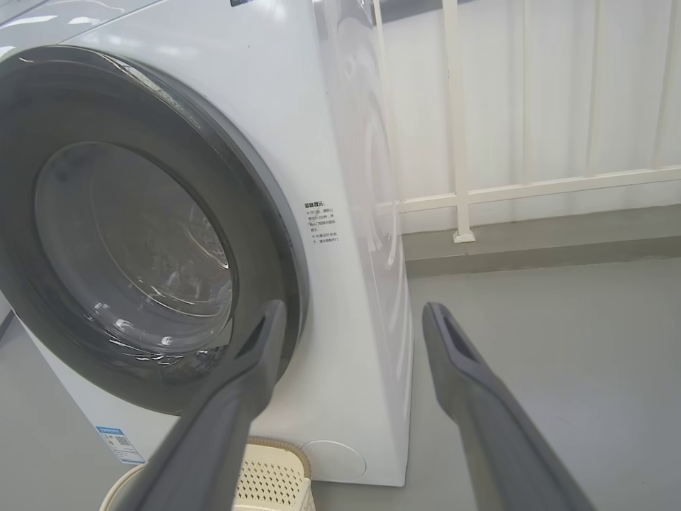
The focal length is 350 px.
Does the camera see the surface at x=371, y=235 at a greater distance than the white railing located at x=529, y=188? No
